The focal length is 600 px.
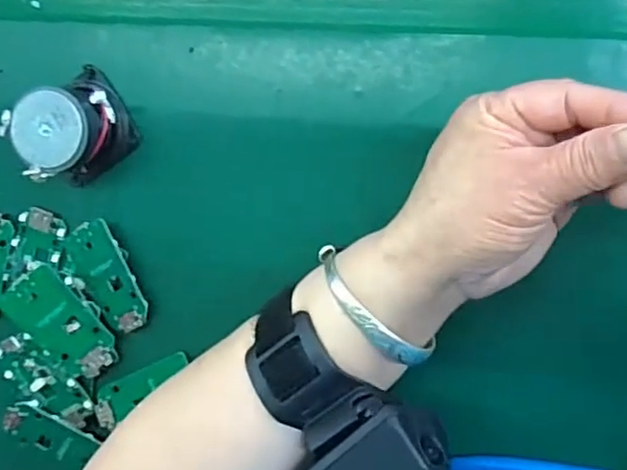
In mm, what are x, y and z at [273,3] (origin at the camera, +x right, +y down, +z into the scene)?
(-22, -127, 322)

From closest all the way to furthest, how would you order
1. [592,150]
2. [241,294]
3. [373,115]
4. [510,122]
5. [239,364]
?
[592,150], [510,122], [239,364], [373,115], [241,294]

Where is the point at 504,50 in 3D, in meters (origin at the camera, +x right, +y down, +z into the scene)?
(0.098, -0.094, 0.291)

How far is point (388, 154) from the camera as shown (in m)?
0.307

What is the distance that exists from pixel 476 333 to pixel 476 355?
0.038 ft

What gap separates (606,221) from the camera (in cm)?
30.7

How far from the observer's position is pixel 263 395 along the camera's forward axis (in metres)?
0.261

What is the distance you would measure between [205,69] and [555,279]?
0.727ft

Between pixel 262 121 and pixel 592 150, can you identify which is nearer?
pixel 592 150

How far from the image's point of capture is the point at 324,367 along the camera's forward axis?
9.89 inches

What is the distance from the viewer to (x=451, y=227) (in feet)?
0.740

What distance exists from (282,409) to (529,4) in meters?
0.227

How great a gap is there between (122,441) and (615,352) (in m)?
0.246

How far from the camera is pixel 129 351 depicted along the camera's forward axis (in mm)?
367

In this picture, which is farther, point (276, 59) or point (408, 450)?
point (276, 59)

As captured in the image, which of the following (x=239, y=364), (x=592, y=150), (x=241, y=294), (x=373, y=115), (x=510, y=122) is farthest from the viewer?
(x=241, y=294)

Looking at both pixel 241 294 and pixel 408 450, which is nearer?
pixel 408 450

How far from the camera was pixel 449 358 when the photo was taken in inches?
12.77

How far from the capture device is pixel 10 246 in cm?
37.1

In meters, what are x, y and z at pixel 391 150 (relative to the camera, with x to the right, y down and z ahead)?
(0.041, -0.044, 0.307)

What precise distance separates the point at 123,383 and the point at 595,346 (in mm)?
265

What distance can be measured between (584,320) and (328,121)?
0.174 meters

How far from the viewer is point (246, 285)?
0.339m
